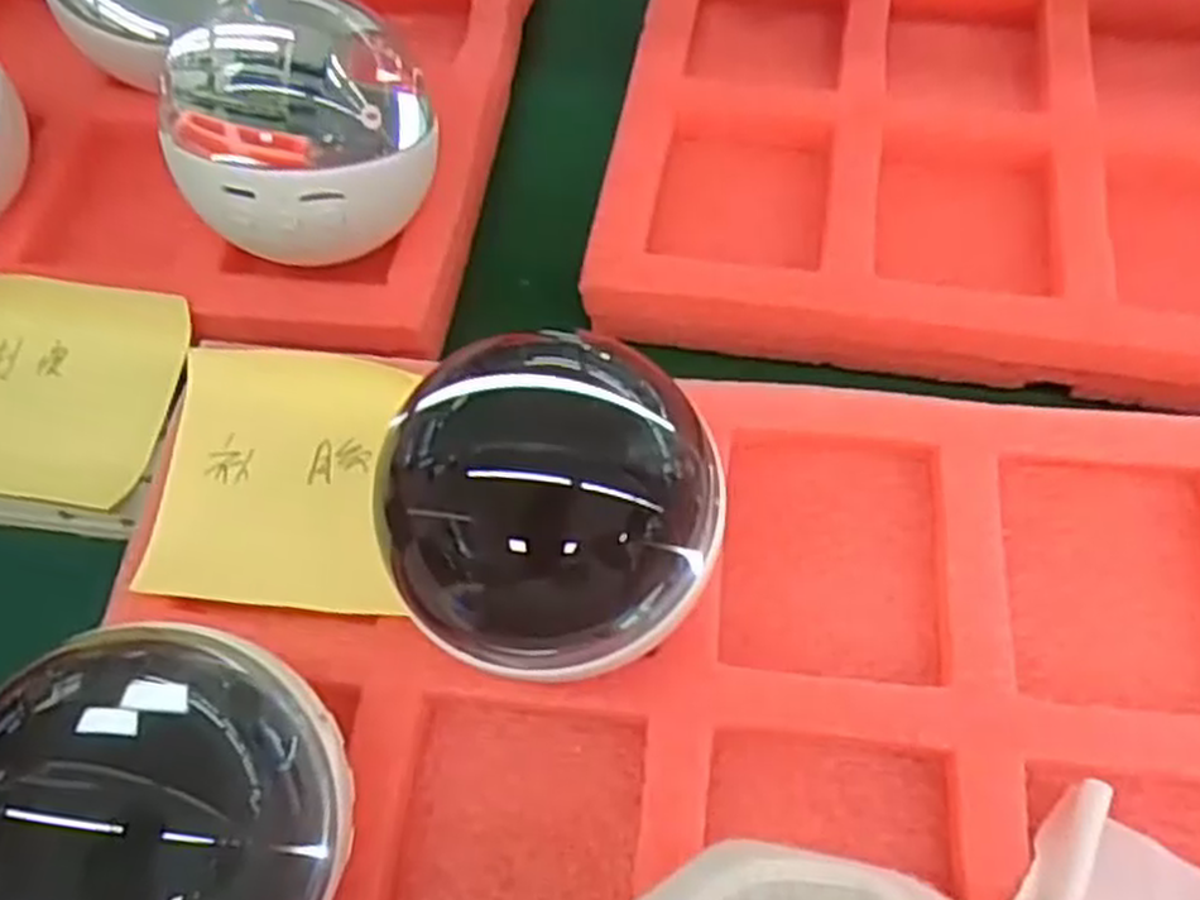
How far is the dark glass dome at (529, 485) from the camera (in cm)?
22.3
